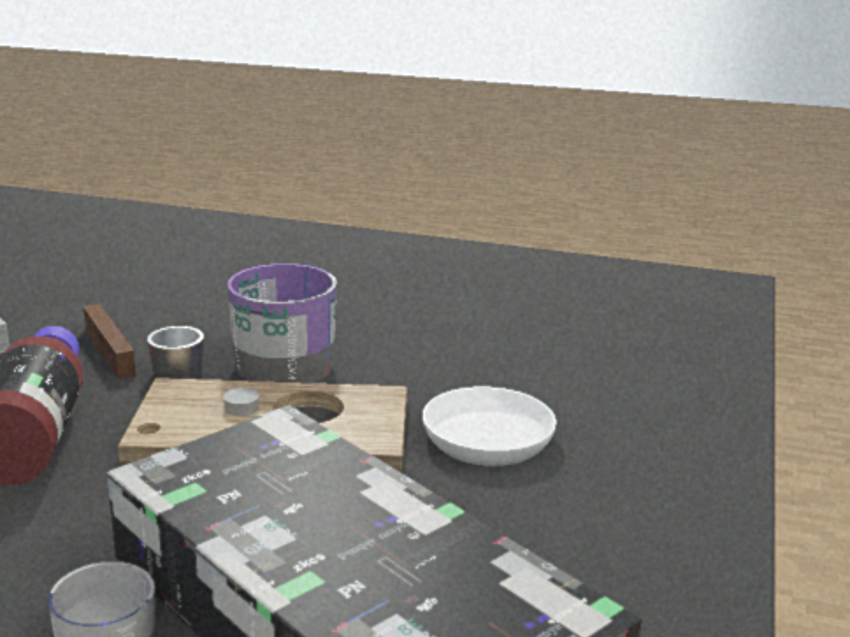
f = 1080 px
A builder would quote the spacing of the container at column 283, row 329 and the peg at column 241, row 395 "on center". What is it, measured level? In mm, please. 84 mm.
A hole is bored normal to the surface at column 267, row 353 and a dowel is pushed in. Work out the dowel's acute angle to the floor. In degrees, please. 4 degrees.
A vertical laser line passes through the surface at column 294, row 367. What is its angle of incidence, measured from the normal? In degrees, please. 86 degrees.
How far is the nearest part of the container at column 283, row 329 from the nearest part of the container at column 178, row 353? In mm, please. 19 mm.
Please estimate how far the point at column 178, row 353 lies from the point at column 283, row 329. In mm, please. 71 mm.
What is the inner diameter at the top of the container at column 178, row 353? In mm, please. 32 mm.
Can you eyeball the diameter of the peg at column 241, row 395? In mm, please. 21 mm.
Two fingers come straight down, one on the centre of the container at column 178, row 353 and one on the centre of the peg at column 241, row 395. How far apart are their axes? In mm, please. 85 mm.
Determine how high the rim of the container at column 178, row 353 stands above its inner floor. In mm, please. 20 mm.
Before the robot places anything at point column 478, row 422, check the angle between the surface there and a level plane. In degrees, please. 0 degrees.
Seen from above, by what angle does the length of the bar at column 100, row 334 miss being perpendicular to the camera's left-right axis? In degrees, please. 31 degrees.
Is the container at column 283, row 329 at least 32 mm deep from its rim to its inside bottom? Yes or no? Yes.
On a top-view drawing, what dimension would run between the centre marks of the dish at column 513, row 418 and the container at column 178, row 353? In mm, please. 215 mm.
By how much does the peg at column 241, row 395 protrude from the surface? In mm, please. 8 mm.
